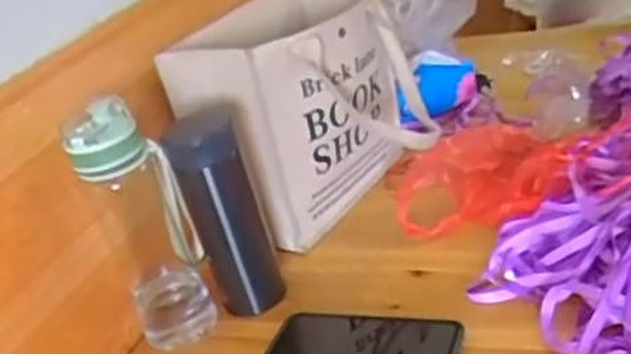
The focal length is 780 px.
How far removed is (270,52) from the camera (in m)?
0.75

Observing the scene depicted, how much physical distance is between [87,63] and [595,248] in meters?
0.49

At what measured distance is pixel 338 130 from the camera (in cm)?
83.3

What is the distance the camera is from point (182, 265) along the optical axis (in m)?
0.76

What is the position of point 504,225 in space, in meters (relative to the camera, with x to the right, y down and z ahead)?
(0.174, 0.045, 0.711)

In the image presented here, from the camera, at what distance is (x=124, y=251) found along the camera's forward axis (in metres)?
0.73

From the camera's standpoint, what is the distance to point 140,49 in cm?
80.2

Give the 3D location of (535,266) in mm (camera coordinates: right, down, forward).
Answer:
(199, 81, 695)

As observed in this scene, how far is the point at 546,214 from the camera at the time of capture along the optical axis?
70.7cm

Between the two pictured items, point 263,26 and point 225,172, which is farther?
point 263,26

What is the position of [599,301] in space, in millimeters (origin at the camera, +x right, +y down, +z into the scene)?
(222, 98, 597)

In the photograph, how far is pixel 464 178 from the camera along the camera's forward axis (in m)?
0.82

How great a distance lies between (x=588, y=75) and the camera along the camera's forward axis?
1.03 m

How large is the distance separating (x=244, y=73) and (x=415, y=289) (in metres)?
0.26

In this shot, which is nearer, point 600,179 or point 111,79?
point 600,179

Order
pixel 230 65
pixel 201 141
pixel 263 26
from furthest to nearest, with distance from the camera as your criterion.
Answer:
1. pixel 263 26
2. pixel 230 65
3. pixel 201 141

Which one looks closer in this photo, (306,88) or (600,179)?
(600,179)

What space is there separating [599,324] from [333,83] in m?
0.37

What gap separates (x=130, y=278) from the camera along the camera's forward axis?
74.7 centimetres

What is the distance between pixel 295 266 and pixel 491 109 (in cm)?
38.5

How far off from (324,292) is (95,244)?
21.6 cm

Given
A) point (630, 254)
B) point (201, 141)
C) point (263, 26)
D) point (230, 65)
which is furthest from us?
point (263, 26)

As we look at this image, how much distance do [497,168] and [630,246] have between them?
249mm
